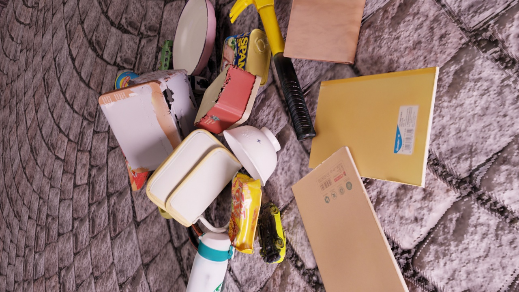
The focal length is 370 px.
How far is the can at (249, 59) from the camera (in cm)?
71.4
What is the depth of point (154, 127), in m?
0.681
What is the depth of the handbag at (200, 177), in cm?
70.2
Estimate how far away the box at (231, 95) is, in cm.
67.5
